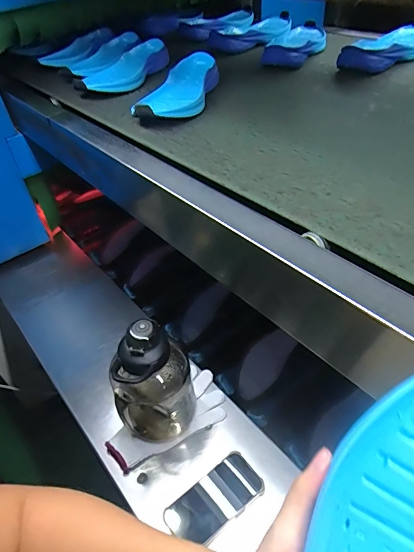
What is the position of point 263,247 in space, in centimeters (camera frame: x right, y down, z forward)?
(5.5, -2.8, 37.6)

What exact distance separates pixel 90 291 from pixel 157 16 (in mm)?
756

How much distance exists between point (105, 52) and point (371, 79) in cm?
56.6

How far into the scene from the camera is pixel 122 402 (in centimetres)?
58.3

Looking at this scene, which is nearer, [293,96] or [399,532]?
[399,532]

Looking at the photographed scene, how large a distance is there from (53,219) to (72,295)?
0.897 ft

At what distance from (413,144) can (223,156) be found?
0.256 meters

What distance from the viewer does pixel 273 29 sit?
95.3 cm

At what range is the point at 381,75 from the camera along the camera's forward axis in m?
0.725

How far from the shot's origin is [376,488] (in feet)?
0.680

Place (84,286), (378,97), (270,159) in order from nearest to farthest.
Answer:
(270,159) → (378,97) → (84,286)

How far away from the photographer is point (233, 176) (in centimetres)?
48.6

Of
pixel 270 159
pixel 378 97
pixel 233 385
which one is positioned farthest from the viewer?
pixel 233 385

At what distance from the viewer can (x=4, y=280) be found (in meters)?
0.925

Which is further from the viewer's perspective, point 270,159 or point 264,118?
point 264,118

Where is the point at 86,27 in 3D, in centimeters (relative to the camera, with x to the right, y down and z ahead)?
(-28.8, -59.6, 92.1)

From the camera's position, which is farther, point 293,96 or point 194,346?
point 194,346

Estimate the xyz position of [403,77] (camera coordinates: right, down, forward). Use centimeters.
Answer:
(36.5, -36.9, 71.5)

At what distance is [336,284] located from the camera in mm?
331

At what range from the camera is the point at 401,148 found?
20.27 inches

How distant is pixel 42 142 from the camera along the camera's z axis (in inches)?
31.45

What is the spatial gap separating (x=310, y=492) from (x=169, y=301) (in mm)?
712

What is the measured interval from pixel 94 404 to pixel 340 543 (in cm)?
58.7
